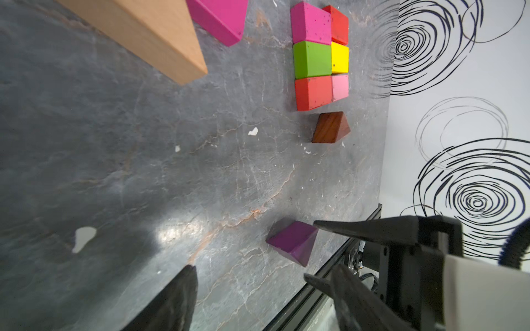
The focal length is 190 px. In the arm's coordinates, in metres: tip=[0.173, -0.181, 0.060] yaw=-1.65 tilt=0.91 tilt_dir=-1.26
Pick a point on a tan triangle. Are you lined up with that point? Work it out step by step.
Tan triangle: pixel (149, 32)
Where the gripper would land, going straight down: (205, 237)
Error right in the picture ≈ -0.034 m
Error up in the picture ≈ 0.102 m
Picture right, in the arm's axes = (cos(yaw), sin(yaw)) = (cos(-1.65), sin(-1.65)) = (-0.079, -0.997)
Picture up, in the arm's axes = (-sin(yaw), cos(yaw)) = (0.997, -0.079)
Move = error right · picture right + error up · picture up = -0.034 · (-0.079, -0.997) + 0.102 · (0.997, -0.079) = (0.104, 0.026) m
New position = tip + move = (0.173, -0.181) + (0.104, 0.026) = (0.277, -0.155) m
Length of the move = √(0.104² + 0.026²) = 0.107 m
Lined up (within 0.02 m)? 0.107 ≥ 0.02, so no
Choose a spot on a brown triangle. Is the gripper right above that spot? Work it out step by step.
Brown triangle: pixel (329, 127)
Where the gripper would land, going straight down: (205, 237)
Error right in the picture ≈ 0.161 m
Error up in the picture ≈ 0.073 m
Picture right, in the arm's axes = (cos(yaw), sin(yaw)) = (cos(-1.65), sin(-1.65)) = (-0.079, -0.997)
Picture up, in the arm's axes = (-sin(yaw), cos(yaw)) = (0.997, -0.079)
Move = error right · picture right + error up · picture up = 0.161 · (-0.079, -0.997) + 0.073 · (0.997, -0.079) = (0.060, -0.166) m
New position = tip + move = (0.173, -0.181) + (0.060, -0.166) = (0.233, -0.347) m
Length of the move = √(0.060² + (-0.166)²) = 0.177 m
Lined up (within 0.02 m)? 0.177 ≥ 0.02, so no
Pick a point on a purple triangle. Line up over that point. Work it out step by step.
Purple triangle: pixel (293, 241)
Where the gripper would land, going straight down: (205, 237)
Error right in the picture ≈ 0.080 m
Error up in the picture ≈ -0.030 m
Picture right, in the arm's axes = (cos(yaw), sin(yaw)) = (cos(-1.65), sin(-1.65)) = (-0.079, -0.997)
Picture up, in the arm's axes = (-sin(yaw), cos(yaw)) = (0.997, -0.079)
Move = error right · picture right + error up · picture up = 0.080 · (-0.079, -0.997) + (-0.030) · (0.997, -0.079) = (-0.036, -0.077) m
New position = tip + move = (0.173, -0.181) + (-0.036, -0.077) = (0.137, -0.258) m
Length of the move = √((-0.036)² + (-0.077)²) = 0.085 m
Lined up to begin with (within 0.02 m)? 0.085 ≥ 0.02, so no
